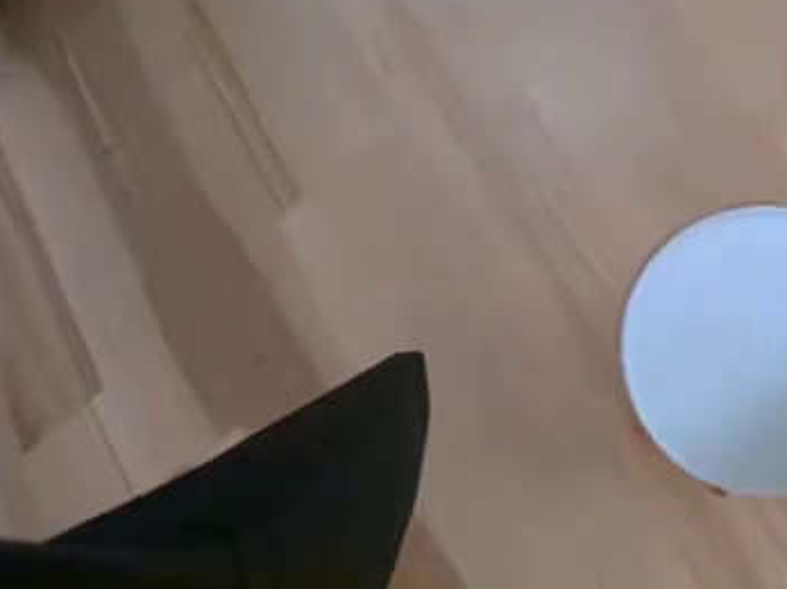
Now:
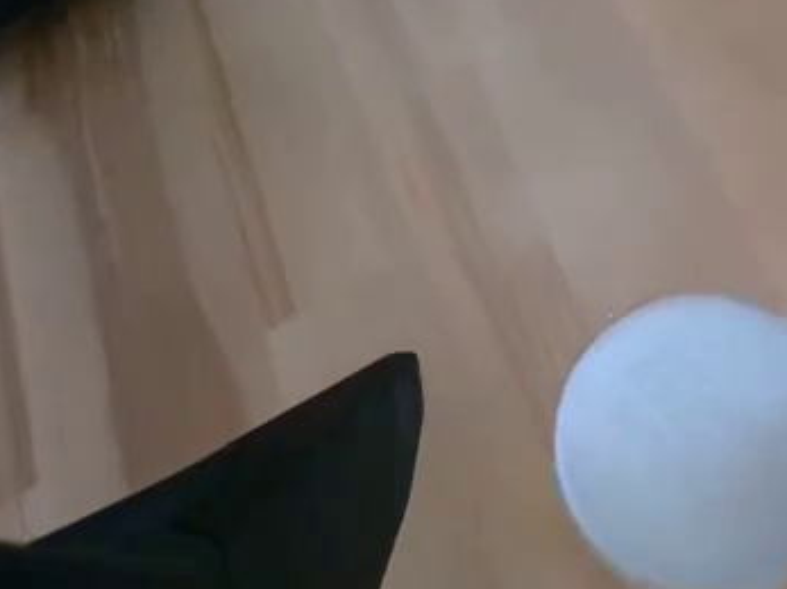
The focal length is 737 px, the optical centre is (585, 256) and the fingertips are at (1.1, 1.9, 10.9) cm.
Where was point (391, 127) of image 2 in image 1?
[359, 11]
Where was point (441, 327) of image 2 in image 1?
[442, 195]
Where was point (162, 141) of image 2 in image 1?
[144, 59]
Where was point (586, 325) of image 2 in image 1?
[589, 193]
